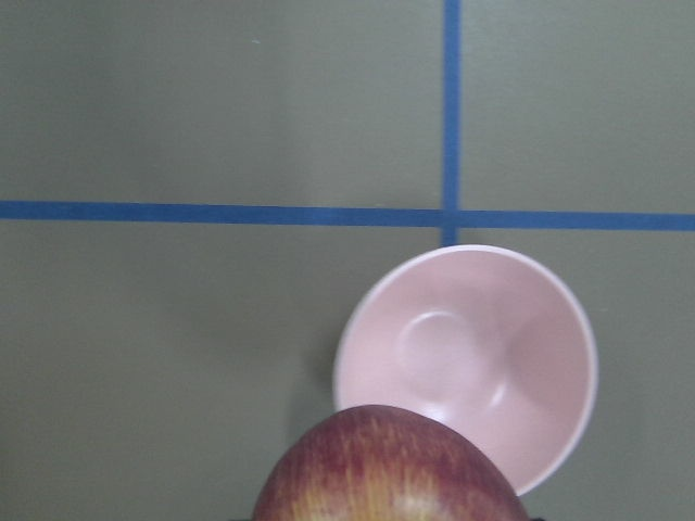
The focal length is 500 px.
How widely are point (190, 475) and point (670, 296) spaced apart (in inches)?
11.44

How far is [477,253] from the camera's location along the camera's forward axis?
0.777ft

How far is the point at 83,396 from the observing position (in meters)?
0.272

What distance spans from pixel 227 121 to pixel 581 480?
28.5 cm

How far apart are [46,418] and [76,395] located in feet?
0.066

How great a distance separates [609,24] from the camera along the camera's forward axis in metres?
0.291

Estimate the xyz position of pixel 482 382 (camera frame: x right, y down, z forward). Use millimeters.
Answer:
(73, 65, 271)

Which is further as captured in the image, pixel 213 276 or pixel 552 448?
pixel 213 276

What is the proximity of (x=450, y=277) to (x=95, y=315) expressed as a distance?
0.190 meters

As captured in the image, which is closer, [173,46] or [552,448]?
[552,448]

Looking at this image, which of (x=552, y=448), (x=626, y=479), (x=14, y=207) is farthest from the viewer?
(x=626, y=479)

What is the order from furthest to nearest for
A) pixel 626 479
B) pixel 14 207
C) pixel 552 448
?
pixel 626 479 → pixel 14 207 → pixel 552 448

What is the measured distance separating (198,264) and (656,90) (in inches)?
11.01

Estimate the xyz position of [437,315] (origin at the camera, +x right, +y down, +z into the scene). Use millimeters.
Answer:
(48, 28, 270)

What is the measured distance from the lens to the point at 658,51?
0.292 metres

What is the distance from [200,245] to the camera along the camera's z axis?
10.80 inches

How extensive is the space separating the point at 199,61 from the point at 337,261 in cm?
13.2

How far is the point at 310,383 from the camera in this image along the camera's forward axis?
0.279 meters

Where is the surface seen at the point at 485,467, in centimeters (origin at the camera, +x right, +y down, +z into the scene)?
(4.0, 6.0, 14.6)

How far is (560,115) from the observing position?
28.7 centimetres

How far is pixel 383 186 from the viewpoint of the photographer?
28.0 centimetres

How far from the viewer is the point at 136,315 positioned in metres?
0.273

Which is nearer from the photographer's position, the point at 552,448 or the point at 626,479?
the point at 552,448
